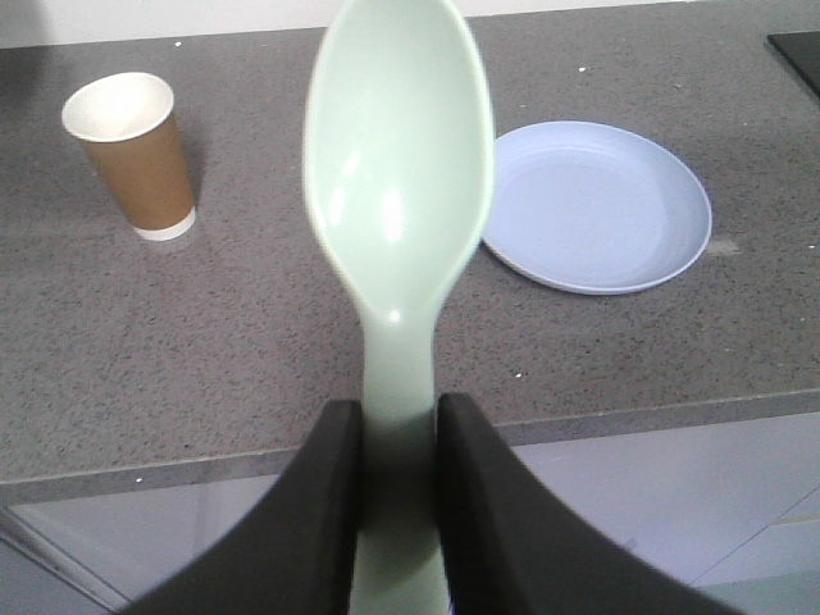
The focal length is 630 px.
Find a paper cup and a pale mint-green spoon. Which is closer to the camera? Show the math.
Paper cup: at (121, 118), depth ≈ 57.8 cm
Pale mint-green spoon: at (400, 135), depth ≈ 13.8 cm
Comparison: 13.8 < 57.8
Closer: pale mint-green spoon
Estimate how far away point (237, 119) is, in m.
0.71
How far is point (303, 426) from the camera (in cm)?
48.0
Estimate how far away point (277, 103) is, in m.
0.73
